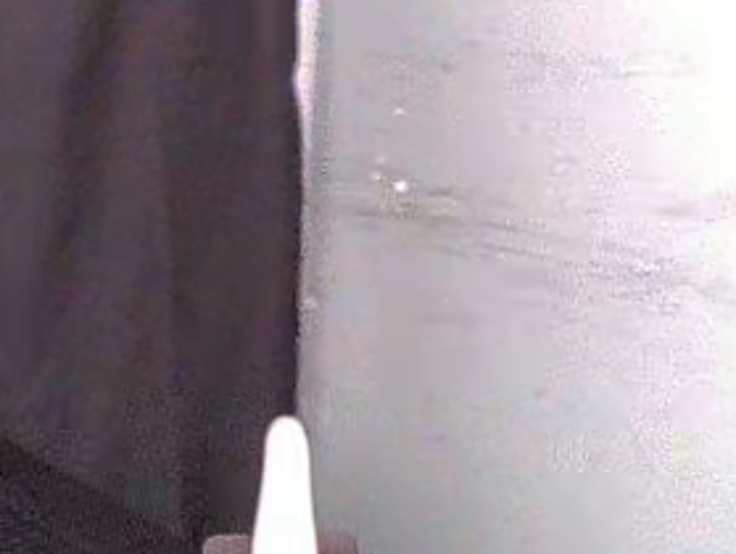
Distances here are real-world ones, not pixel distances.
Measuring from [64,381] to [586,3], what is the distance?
0.512m

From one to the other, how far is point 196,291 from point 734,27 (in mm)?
464

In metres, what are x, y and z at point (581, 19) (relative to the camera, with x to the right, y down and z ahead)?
(0.147, -0.180, 0.741)

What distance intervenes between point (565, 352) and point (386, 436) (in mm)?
187

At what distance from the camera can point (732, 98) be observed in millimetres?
690

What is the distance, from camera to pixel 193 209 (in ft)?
2.876

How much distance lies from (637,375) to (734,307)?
0.273ft

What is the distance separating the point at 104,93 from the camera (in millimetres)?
825

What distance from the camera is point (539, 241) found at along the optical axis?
78.6 centimetres

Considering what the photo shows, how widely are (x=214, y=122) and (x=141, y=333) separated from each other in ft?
0.636

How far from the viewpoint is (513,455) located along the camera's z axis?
2.700ft

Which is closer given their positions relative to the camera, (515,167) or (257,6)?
(515,167)

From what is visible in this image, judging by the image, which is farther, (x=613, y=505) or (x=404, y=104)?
(x=404, y=104)

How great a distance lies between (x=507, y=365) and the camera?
0.816 meters

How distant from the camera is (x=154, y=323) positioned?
893 mm

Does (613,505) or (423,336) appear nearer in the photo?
(613,505)

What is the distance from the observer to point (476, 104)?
0.802 meters

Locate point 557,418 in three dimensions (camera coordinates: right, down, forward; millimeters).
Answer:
(134, 100, 795)

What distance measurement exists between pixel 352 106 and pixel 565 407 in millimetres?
293

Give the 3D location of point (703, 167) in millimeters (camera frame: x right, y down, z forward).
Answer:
(214, -73, 708)

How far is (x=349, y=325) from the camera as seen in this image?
90.7 cm
